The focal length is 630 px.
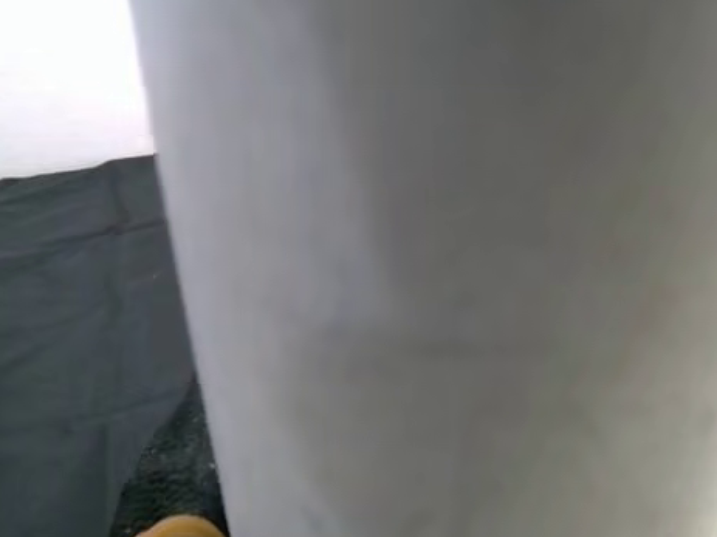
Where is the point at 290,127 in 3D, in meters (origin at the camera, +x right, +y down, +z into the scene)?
(-0.005, -0.011, 0.050)

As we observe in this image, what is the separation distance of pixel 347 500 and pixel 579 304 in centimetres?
2.9

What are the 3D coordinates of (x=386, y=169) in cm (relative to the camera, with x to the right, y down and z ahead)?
(0.2, -0.8, 4.9)

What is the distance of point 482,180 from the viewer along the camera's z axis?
0.157 feet

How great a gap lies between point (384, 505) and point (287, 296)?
2.2cm

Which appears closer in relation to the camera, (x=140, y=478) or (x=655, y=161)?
(x=655, y=161)

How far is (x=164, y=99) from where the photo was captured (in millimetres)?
57

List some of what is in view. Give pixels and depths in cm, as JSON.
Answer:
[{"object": "leg", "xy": [490, 243], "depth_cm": 5.0}]

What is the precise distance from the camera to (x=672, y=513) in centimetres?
6.0

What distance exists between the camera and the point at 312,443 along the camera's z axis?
60 millimetres

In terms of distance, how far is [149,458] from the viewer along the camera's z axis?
0.230ft

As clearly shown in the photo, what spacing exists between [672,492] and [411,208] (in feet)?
0.122

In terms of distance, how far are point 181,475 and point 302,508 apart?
0.050ft

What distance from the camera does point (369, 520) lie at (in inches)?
2.43

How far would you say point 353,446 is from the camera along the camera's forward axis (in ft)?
0.193

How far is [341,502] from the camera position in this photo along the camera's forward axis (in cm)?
6.2

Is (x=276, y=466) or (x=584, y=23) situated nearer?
(x=584, y=23)

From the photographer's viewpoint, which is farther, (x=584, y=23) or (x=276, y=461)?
(x=276, y=461)
